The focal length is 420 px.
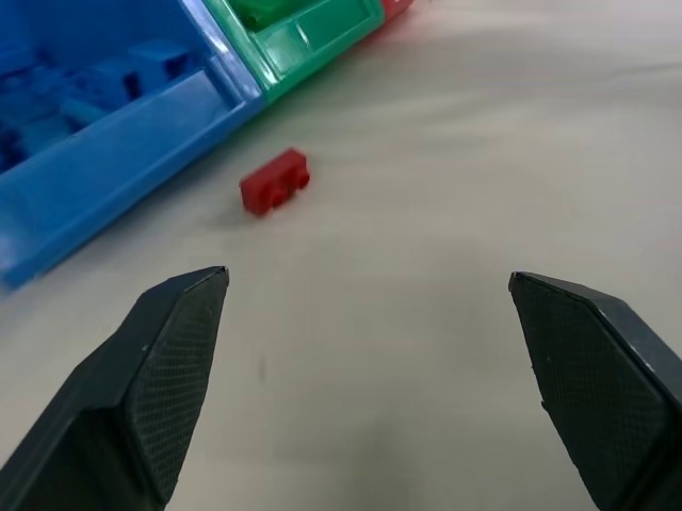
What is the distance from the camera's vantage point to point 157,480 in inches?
2.50

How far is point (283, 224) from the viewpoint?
186 millimetres

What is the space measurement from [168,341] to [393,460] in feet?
0.198

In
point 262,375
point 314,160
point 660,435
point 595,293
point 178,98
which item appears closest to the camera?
point 660,435

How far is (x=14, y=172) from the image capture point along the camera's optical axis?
132 mm

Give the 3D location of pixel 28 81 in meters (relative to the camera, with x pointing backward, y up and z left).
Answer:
(-0.244, 0.105, 0.185)

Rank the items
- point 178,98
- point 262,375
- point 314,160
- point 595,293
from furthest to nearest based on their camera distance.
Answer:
point 314,160 > point 178,98 > point 262,375 > point 595,293

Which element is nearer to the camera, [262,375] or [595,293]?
[595,293]

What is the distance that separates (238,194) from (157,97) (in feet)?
0.177

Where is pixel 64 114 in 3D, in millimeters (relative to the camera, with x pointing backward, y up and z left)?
(-227, 79, 152)

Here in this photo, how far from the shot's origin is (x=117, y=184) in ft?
0.493

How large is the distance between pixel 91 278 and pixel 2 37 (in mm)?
175

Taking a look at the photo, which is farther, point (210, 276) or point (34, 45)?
point (34, 45)

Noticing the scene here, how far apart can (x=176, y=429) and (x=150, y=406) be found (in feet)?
0.035

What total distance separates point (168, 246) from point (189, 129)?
0.049m

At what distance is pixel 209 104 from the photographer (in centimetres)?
17.7

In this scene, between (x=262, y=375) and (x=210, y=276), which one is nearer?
(x=210, y=276)

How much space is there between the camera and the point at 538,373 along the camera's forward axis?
8.8cm

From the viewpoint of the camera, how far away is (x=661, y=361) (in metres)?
0.061

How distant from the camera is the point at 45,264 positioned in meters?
0.137

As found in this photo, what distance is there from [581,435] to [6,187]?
0.167m

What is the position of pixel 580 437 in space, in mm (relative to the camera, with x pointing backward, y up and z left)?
(-73, -32, -42)

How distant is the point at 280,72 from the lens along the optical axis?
8.11 inches
